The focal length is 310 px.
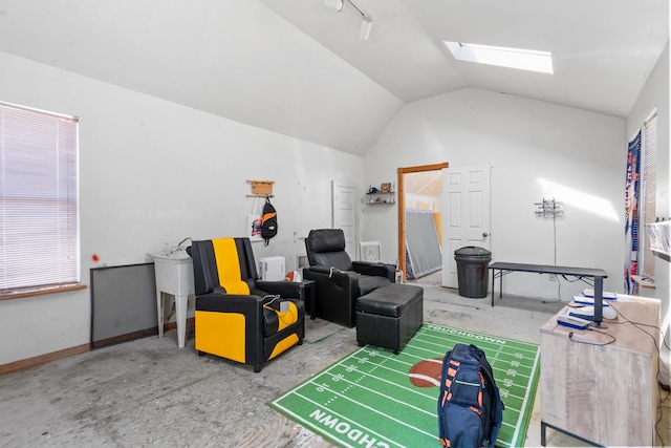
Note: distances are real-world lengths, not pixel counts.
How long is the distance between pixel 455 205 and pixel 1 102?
18.5 ft

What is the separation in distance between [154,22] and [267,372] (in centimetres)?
320

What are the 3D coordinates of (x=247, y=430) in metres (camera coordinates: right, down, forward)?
(-0.51, 1.21, 1.80)

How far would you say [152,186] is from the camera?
3344 millimetres

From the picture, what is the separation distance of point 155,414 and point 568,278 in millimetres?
5165

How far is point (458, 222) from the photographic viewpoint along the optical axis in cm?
538

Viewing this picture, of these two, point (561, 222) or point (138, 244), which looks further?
point (561, 222)

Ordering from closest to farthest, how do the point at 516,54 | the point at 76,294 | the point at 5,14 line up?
the point at 5,14 < the point at 76,294 < the point at 516,54

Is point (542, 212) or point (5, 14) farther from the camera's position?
point (542, 212)

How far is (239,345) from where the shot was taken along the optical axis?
8.28 ft

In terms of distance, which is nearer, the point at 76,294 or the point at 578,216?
the point at 76,294

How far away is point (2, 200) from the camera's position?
2.52 meters

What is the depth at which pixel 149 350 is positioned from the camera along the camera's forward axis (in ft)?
9.60

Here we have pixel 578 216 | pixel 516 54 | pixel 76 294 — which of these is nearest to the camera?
pixel 76 294

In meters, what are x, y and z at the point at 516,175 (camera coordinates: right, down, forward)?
(2.84, -0.76, 4.84)

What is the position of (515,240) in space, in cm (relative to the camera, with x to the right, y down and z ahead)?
(284, 26, 487)

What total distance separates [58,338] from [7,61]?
2355mm

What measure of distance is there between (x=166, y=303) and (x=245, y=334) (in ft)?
4.90

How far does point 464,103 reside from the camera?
525 cm

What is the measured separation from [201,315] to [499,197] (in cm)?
462

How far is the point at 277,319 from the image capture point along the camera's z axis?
2.61m

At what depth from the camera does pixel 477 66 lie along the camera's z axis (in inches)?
156

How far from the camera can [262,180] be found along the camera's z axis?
452 centimetres
